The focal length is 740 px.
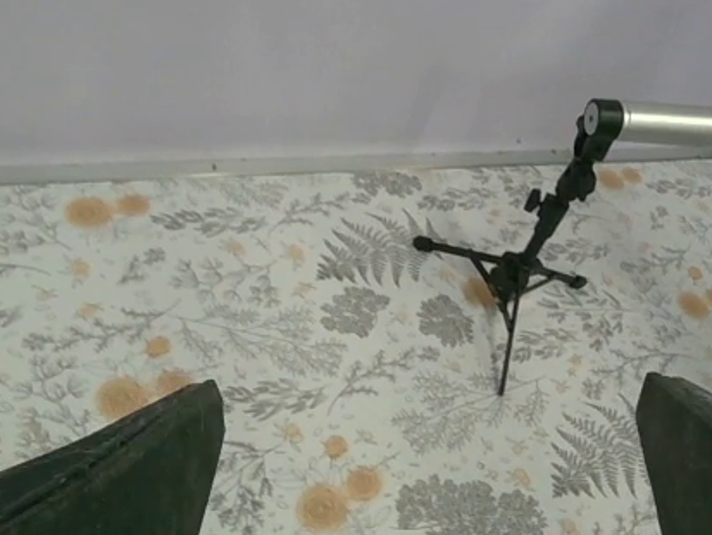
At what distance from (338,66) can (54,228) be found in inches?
12.17

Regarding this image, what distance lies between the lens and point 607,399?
27.74 inches

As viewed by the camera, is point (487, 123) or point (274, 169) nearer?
point (274, 169)

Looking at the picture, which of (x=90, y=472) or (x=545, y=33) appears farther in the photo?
(x=545, y=33)

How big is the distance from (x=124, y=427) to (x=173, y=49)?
2.082ft

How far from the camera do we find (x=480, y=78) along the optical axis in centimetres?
82.4

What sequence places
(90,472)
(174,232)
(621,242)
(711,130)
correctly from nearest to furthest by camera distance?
(90,472), (711,130), (174,232), (621,242)

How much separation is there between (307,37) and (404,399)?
1.158ft

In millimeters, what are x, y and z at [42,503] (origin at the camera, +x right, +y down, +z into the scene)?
(-35, 27, 87)

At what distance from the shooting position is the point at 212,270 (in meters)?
0.711

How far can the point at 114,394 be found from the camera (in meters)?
0.612

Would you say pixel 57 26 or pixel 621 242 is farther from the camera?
pixel 621 242

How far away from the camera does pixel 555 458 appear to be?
652 millimetres

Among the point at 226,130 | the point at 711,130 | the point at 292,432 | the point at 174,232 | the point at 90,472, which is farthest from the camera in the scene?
the point at 226,130

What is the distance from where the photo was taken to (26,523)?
3.28 inches

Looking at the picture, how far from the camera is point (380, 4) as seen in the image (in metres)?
0.715

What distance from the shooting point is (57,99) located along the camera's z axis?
70.5 cm

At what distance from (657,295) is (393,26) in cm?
41.2

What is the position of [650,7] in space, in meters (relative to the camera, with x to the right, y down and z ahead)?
(0.331, -0.291, 0.809)

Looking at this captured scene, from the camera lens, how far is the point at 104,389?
2.016ft

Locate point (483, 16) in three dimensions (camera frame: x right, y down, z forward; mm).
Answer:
(131, -256, 756)

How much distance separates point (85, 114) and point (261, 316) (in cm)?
25.1

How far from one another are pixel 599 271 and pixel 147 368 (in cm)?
48.9
